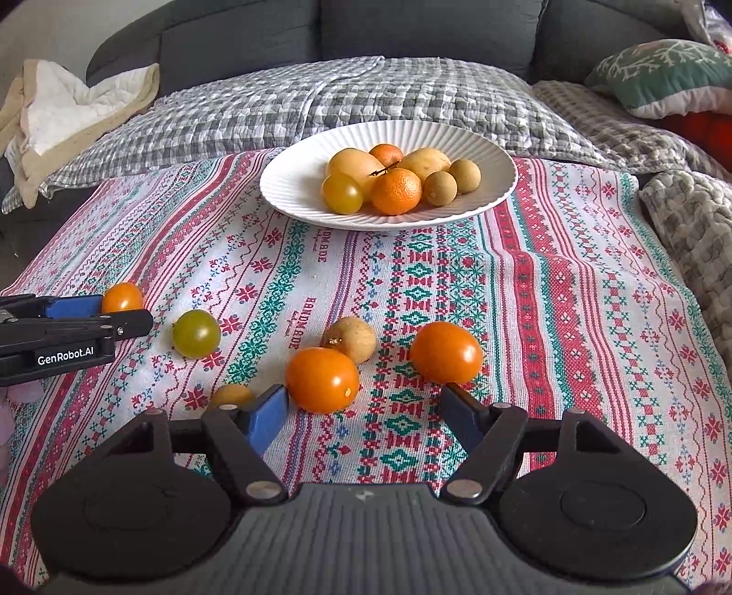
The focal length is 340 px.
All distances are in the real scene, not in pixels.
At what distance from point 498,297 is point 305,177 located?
0.19m

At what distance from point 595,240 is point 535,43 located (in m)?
0.69

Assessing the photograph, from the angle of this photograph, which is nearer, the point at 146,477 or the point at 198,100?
the point at 146,477

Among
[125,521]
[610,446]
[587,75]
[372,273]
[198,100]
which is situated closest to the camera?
[125,521]

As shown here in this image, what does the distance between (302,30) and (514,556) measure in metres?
1.03

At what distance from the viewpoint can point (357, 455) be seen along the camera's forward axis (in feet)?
0.47

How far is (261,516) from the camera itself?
1.91 inches

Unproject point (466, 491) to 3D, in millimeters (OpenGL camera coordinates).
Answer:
(20, -34, -56)

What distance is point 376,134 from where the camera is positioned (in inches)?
12.53

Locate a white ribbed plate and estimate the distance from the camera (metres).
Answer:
(293, 183), 0.268 metres

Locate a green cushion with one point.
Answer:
[664, 73]

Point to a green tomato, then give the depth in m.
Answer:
[197, 333], 0.176 m

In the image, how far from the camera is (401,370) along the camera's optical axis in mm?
172

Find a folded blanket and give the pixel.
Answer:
[69, 105]

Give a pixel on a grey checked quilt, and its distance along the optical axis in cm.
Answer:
[366, 92], 36.5 cm

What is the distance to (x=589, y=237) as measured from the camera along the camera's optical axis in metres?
0.23

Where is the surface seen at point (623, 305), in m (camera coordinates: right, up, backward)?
(0.171, 0.003, -0.175)

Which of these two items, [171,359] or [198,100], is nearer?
[171,359]

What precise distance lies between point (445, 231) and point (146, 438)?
0.23 m

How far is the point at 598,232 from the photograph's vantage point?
0.23 meters

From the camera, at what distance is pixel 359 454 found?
0.14m

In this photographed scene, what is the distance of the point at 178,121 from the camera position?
16.22 inches
